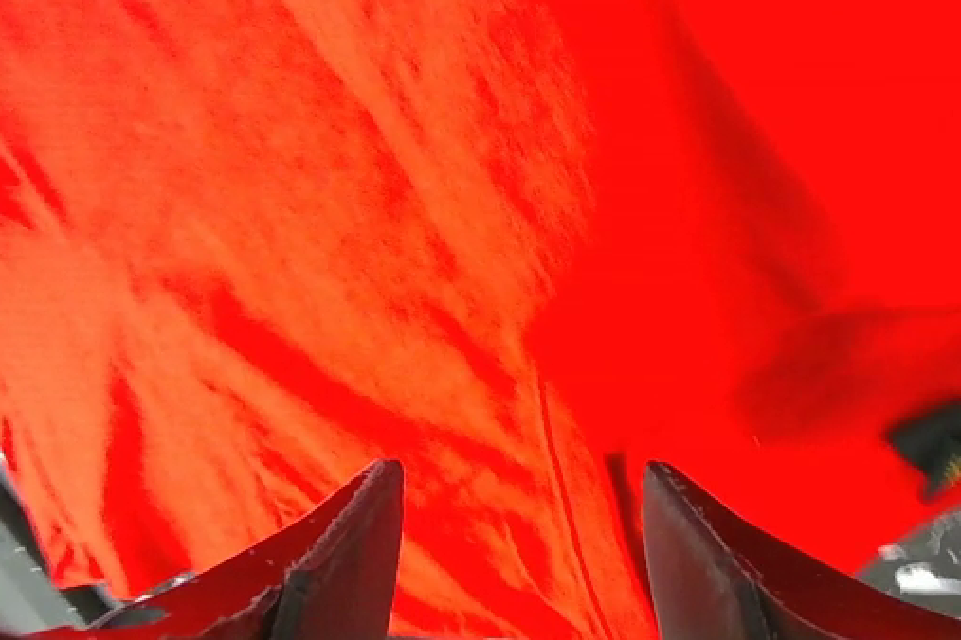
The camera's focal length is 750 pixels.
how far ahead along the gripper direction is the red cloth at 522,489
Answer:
Still 2.8 cm.
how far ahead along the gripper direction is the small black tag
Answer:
Still 0.5 cm.
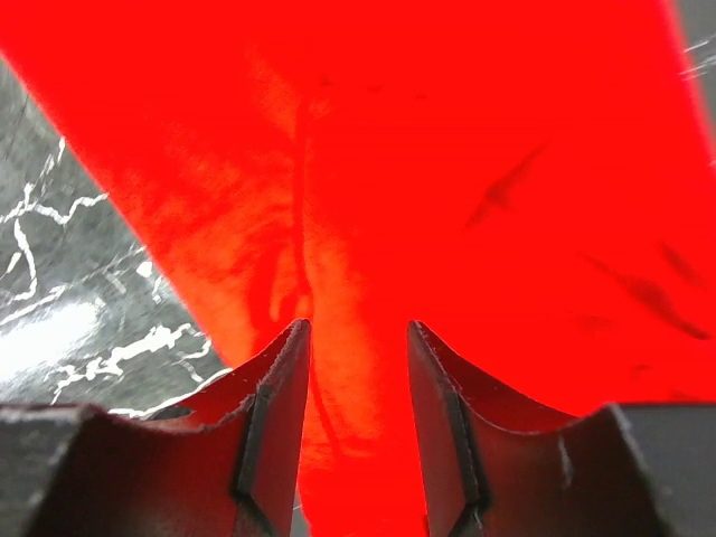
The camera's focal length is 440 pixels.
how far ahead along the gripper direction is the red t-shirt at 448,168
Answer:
Still 6.9 cm.
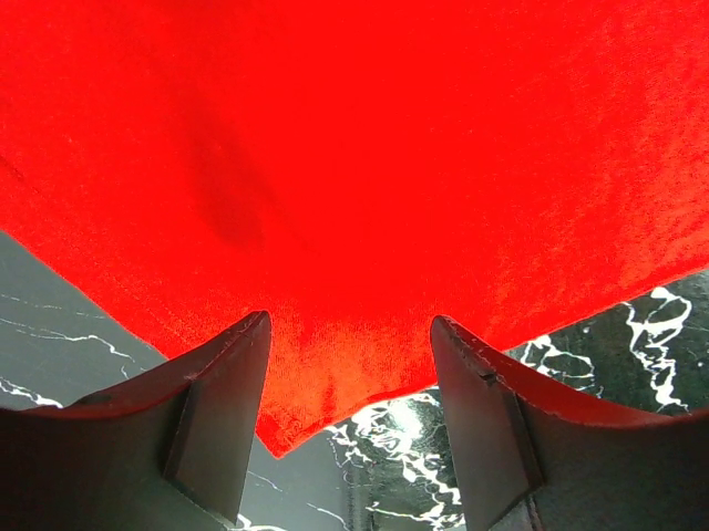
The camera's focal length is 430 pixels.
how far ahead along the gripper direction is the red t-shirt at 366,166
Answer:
Still 3.7 cm.
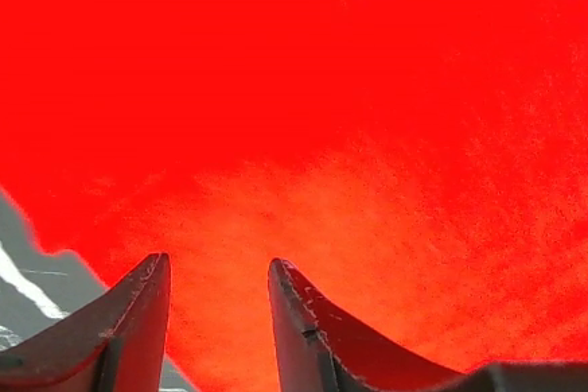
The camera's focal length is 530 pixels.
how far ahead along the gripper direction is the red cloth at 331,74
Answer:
Still 5.2 cm.
